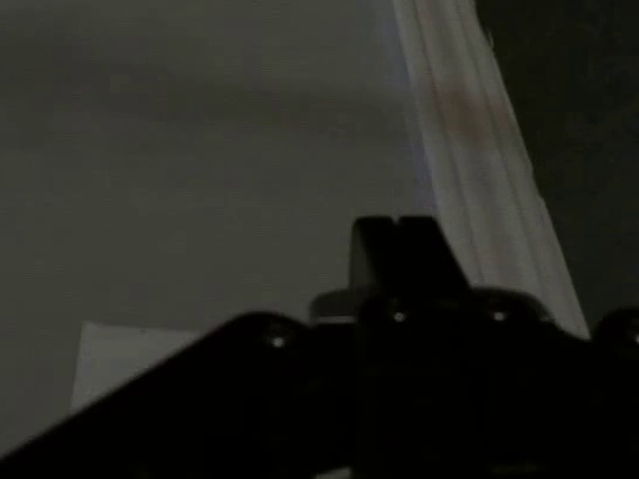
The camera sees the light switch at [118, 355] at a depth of 318 mm.
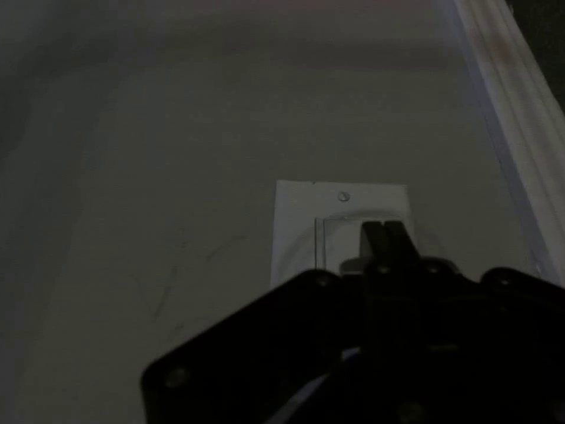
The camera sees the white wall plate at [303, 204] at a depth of 255 mm.
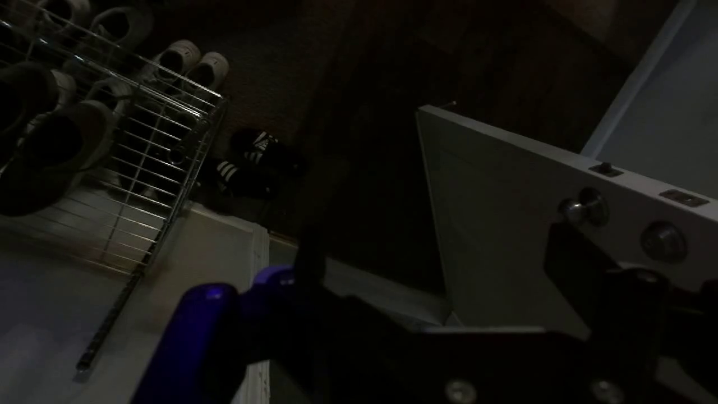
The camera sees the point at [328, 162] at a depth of 1563 mm.
